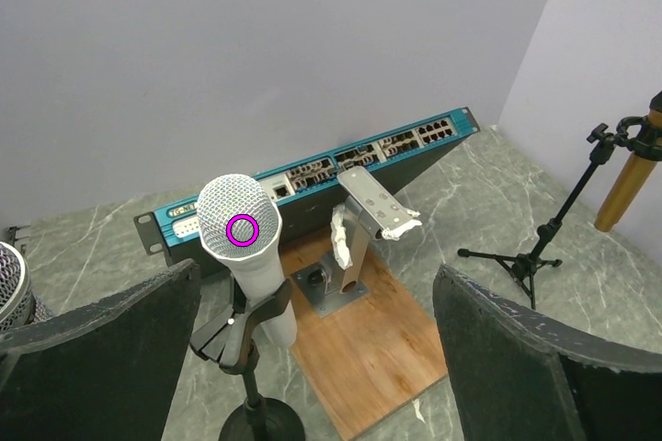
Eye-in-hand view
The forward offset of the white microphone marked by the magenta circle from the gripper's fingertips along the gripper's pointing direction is 5.7 centimeters.
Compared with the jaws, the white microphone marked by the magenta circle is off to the left.
